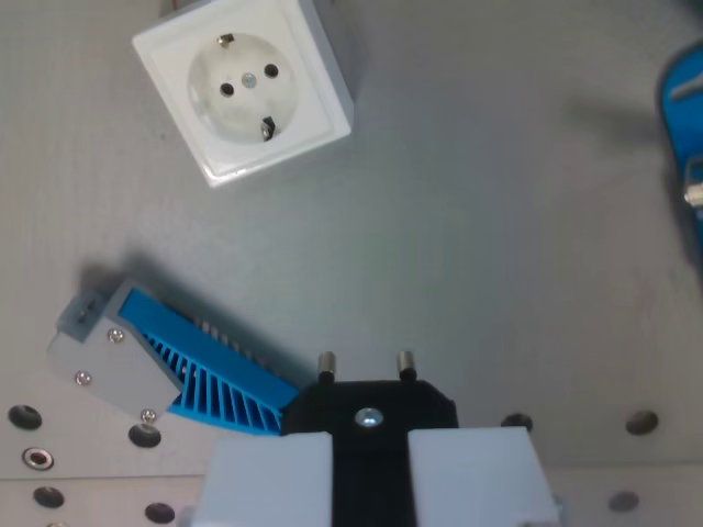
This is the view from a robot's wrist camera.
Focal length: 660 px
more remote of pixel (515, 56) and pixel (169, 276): pixel (169, 276)
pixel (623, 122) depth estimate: 11.9 in
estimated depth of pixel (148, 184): 12.3 in
